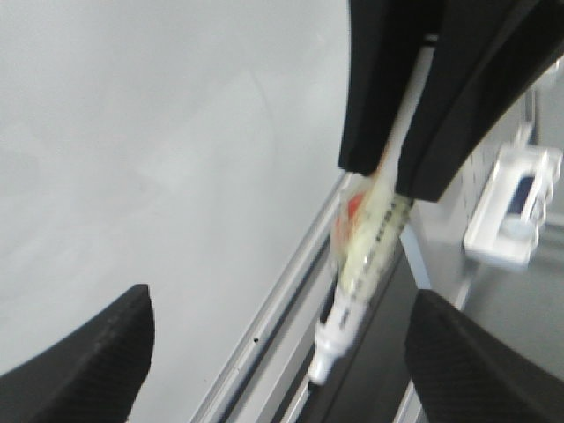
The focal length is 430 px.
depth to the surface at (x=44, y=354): 7.7 centimetres
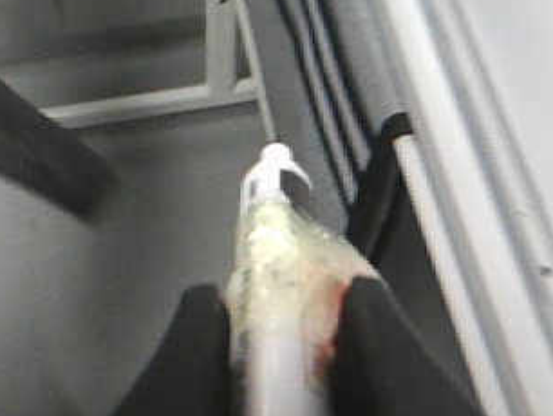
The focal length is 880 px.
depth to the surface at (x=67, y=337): 112.3 centimetres
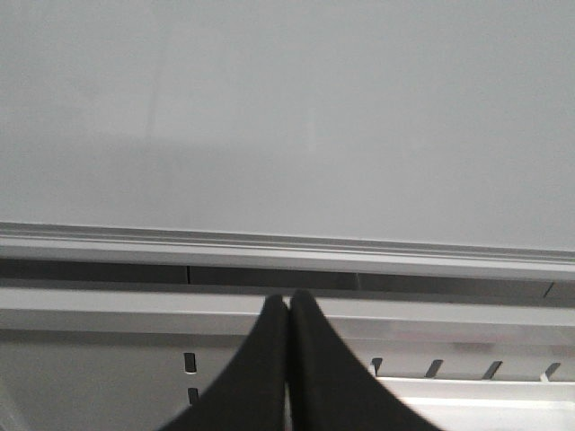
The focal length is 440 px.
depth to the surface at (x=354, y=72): 22.9 centimetres
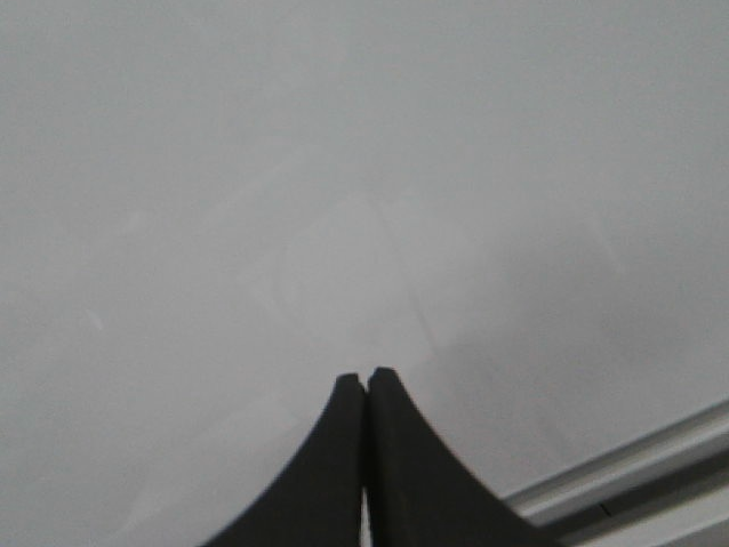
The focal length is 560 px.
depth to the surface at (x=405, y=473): 7.7 centimetres
